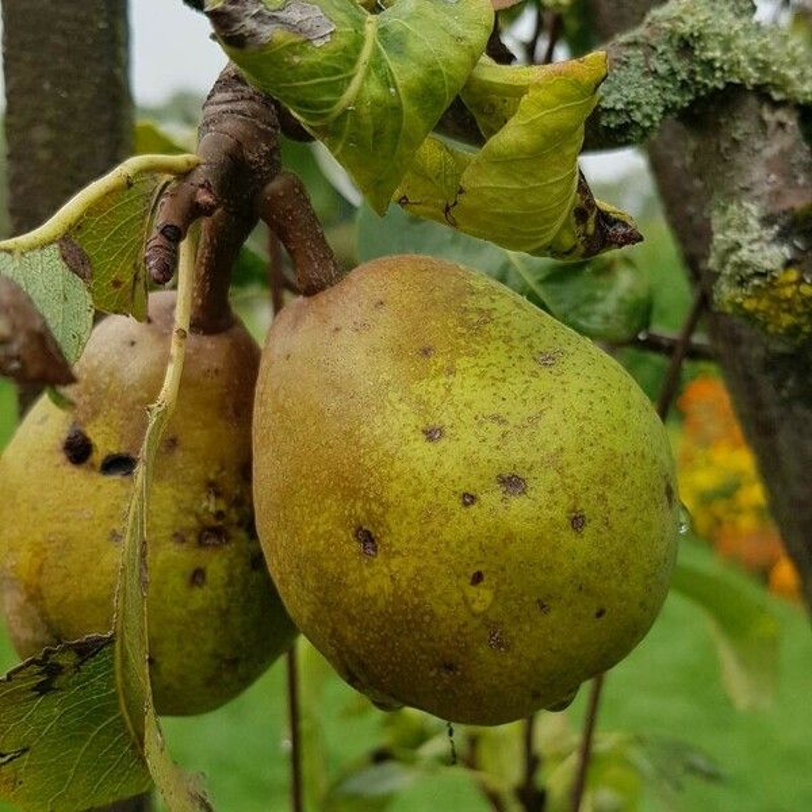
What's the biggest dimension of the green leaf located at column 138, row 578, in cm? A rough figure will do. 10 cm
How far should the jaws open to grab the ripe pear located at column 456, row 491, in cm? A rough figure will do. 7 cm
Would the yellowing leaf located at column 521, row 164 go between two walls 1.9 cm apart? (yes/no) No
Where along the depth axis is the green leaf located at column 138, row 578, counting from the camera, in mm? 371 mm
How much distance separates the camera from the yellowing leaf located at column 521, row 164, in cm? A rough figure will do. 36 cm
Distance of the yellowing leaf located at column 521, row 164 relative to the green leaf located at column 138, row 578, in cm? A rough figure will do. 10 cm
